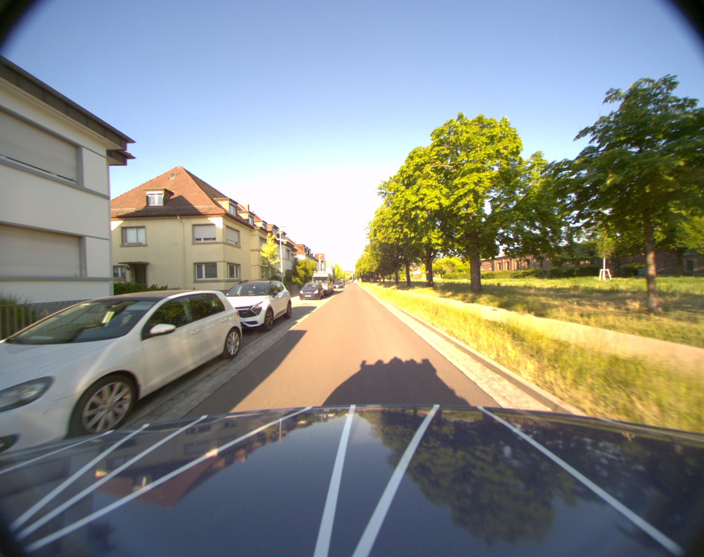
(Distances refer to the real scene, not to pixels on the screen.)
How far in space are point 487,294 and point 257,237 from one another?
20762 millimetres

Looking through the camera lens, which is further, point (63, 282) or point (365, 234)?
point (365, 234)

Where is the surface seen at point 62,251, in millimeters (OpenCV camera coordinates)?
(-9339, -953, 7951)

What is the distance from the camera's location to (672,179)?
17.1 ft

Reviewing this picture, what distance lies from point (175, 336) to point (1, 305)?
19.7 feet

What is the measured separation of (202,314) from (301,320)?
20.5 feet

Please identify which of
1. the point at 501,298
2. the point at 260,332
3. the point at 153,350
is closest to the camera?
the point at 153,350

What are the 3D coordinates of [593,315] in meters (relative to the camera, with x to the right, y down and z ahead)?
(6.41, 0.90, 6.59)

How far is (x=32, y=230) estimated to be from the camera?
7.08m

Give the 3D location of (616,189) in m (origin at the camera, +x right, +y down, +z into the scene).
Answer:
(6.62, -2.30, 6.23)

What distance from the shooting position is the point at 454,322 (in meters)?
7.16

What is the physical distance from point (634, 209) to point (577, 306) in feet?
9.92

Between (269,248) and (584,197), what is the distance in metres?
26.2

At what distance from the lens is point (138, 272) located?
19.6 metres

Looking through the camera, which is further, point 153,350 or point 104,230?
point 104,230

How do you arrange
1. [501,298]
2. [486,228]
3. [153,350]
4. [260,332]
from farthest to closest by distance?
[486,228], [501,298], [260,332], [153,350]

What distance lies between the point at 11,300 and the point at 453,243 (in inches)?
754

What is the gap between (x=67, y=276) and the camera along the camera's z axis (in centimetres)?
806

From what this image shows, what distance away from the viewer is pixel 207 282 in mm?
20064

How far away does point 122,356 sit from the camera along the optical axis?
2.88 m

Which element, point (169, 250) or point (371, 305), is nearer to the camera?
point (371, 305)

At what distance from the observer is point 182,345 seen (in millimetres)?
3751

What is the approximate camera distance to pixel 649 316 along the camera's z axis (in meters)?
6.07
